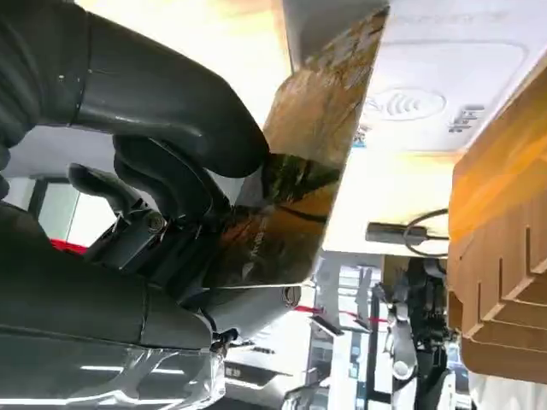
Depth check: which is nearer the camera, the point at (442,343) or the point at (532,337)? Answer in a sentence.
=> The point at (532,337) is in front.
Report the depth difference of the point at (409,266) with respect to the point at (537,321). No need to be exact. Tell me briefly.
=> About 1.7 meters further away.
What's the as-the-crow-flies distance from the point at (398,341) to the point at (532,337)? No need to be exact. Tell me briefly.
=> Somewhere around 1.7 meters.
Distance from camera to the point at (398,341): does it exceed 1 meter?
=> Yes.
Which is further off, the point at (490,304) or the point at (397,390)? Answer in a sentence.
=> That's the point at (397,390).
